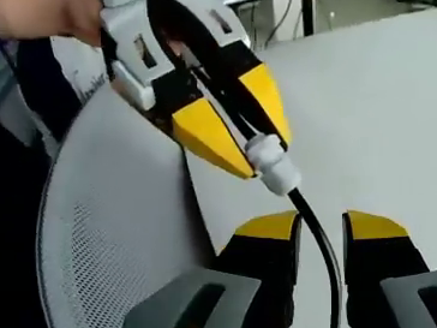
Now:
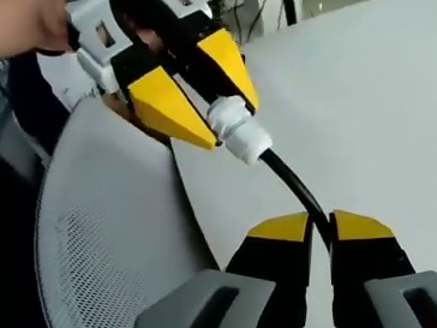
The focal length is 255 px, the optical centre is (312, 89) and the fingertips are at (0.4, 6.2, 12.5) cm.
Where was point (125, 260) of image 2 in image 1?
[128, 250]
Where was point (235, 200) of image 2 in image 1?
[240, 201]
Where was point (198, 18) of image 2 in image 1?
[238, 49]
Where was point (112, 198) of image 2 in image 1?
[121, 192]
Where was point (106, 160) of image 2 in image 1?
[118, 154]
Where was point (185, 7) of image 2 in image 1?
[225, 35]
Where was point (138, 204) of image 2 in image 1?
[146, 200]
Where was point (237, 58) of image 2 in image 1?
[275, 96]
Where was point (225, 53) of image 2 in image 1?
[264, 90]
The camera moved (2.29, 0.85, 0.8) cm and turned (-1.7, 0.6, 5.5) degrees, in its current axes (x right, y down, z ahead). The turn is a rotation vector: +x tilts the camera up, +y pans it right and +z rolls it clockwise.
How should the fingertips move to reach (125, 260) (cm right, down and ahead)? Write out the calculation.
Match in image 1: (128, 250)
Lens distortion: too large to triangulate
Depth: about 15.5 cm
Right of the camera: about -18.3 cm
Down from the camera: about 16.7 cm
From the fingertips = (right, down, depth) - fingertips = (-18.3, 16.7, 15.5) - (0.4, 6.2, 12.5) = (-18.7, 10.5, 3.0) cm
Between the fingers? no
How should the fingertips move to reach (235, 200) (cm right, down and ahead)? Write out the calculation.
Match in image 1: (240, 201)
Lens distortion: too large to triangulate
Depth: about 28.1 cm
Right of the camera: about -9.4 cm
Down from the camera: about 13.5 cm
From the fingertips = (right, down, depth) - fingertips = (-9.4, 13.5, 28.1) - (0.4, 6.2, 12.5) = (-9.8, 7.3, 15.6) cm
Between the fingers? no
